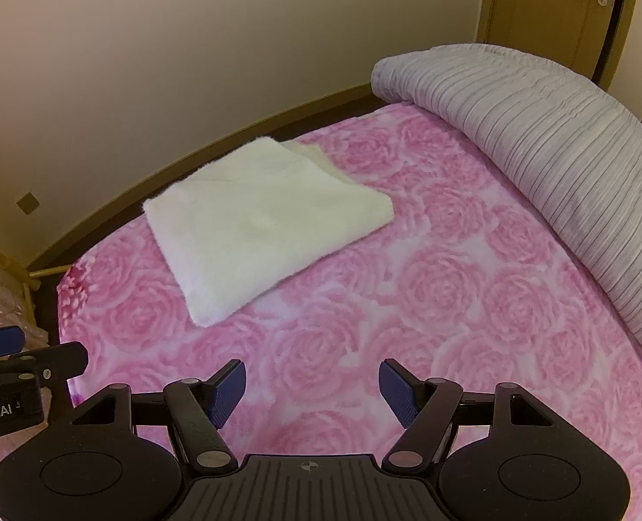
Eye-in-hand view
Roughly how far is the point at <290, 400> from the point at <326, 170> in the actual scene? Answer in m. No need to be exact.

0.36

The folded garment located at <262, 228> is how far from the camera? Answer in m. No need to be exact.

0.47

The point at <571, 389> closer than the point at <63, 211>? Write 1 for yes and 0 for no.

1

